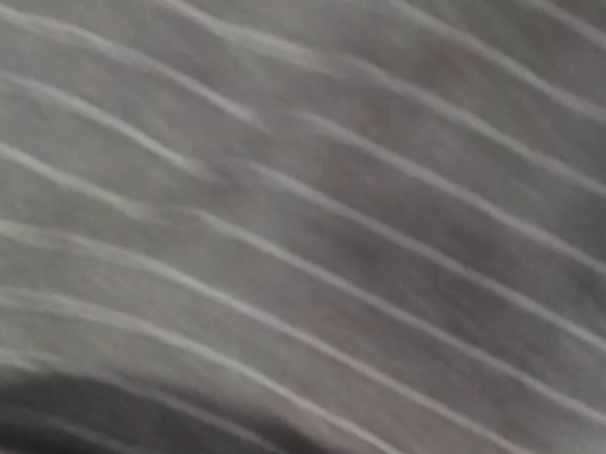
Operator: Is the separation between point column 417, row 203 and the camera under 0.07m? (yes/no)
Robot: no
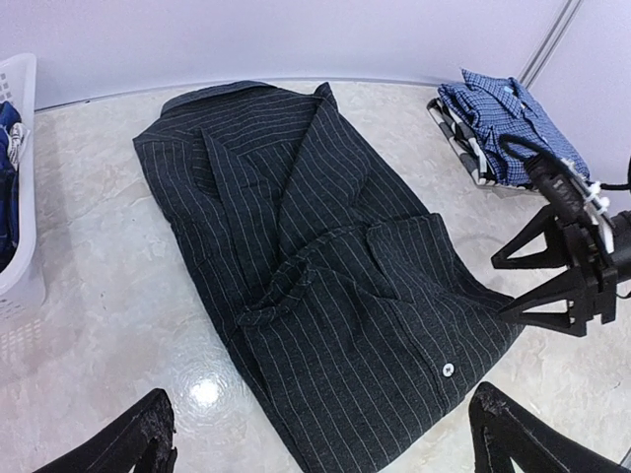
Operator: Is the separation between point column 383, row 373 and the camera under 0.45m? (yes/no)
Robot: yes
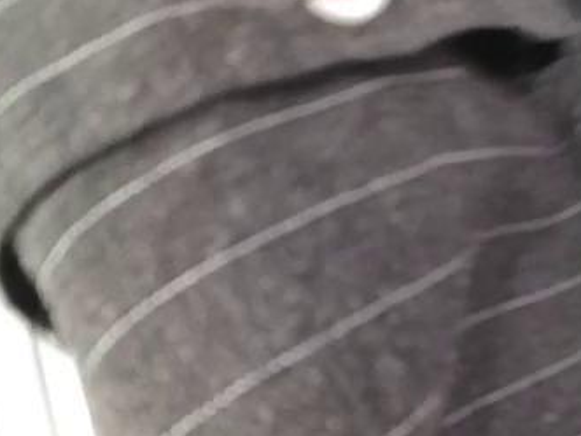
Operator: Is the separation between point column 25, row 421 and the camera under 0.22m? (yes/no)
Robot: no
